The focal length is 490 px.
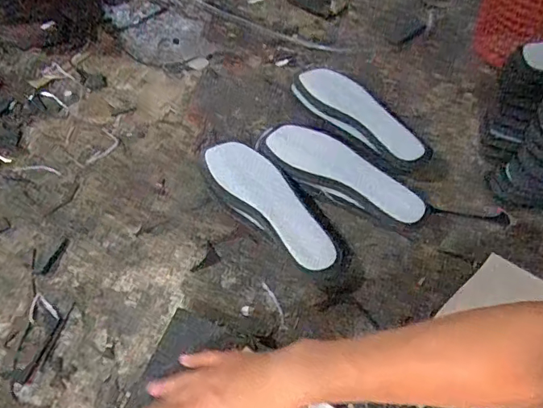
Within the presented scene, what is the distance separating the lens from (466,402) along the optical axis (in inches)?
14.63

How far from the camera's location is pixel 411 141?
712mm

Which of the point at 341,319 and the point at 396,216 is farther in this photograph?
the point at 396,216

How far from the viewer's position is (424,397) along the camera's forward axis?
371mm

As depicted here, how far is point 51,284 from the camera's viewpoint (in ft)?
1.90

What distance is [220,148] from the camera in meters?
0.67

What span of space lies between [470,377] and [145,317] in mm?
357

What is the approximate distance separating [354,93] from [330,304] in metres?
0.34

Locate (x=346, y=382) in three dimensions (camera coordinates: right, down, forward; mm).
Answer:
(57, 136, 372)

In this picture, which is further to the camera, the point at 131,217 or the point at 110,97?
the point at 110,97

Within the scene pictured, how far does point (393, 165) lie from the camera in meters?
0.71

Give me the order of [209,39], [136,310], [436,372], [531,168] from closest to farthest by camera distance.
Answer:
[436,372]
[136,310]
[531,168]
[209,39]

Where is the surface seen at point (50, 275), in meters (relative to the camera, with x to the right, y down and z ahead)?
(-0.264, 0.085, 0.585)

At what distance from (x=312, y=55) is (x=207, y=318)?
52.5 cm

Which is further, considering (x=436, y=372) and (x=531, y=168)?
(x=531, y=168)

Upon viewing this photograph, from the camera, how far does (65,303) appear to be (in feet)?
1.85

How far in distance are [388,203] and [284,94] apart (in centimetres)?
26.6

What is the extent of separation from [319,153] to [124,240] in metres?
0.29

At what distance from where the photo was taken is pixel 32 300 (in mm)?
561

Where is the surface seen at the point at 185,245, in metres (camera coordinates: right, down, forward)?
(-0.109, 0.053, 0.619)

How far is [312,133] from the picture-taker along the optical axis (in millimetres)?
713

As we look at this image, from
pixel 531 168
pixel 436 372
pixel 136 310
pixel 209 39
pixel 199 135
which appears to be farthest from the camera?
pixel 209 39

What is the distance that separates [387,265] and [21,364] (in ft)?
1.43
